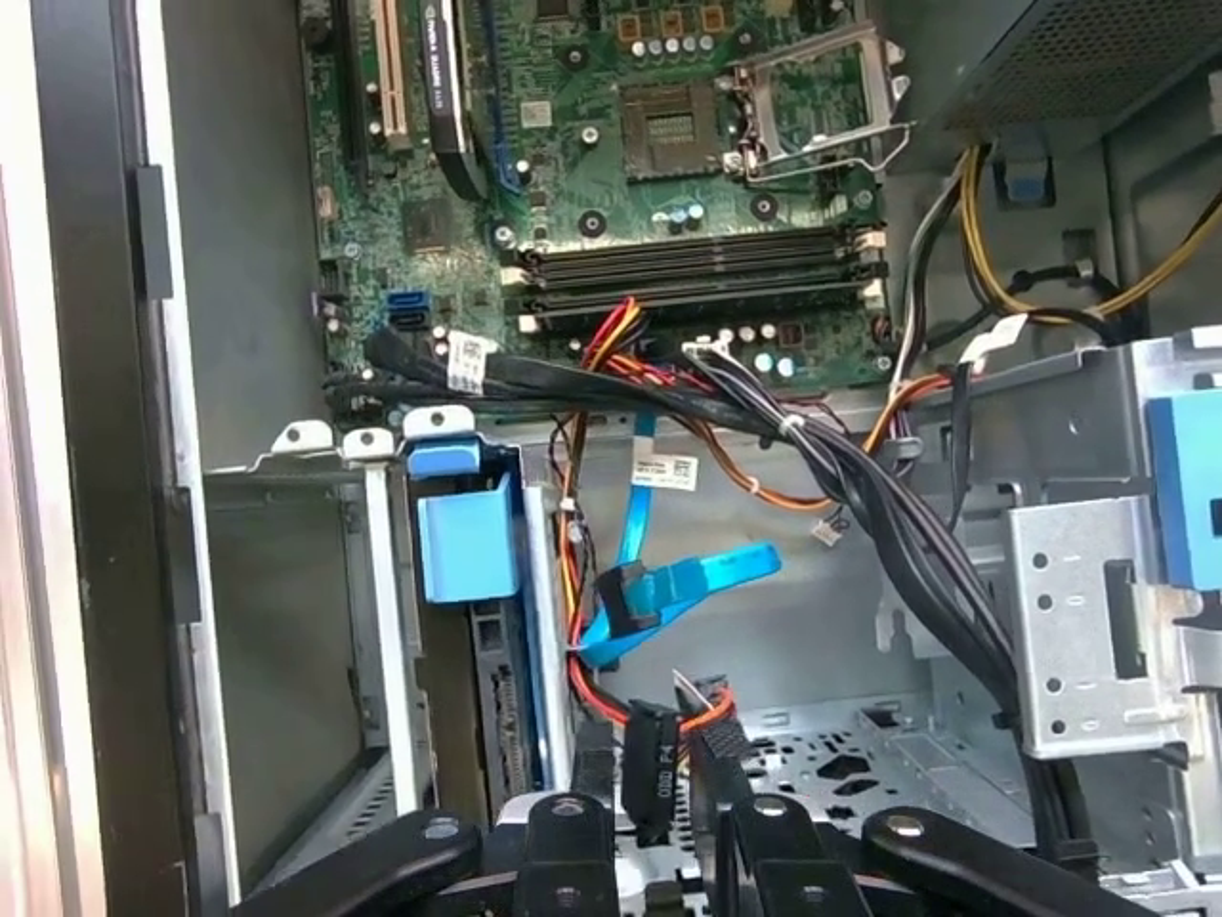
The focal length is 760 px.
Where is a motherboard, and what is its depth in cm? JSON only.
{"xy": [531, 163], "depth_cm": 33.1}
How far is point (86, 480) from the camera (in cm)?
17.0
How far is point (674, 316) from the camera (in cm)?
31.6
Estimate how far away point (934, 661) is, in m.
0.32
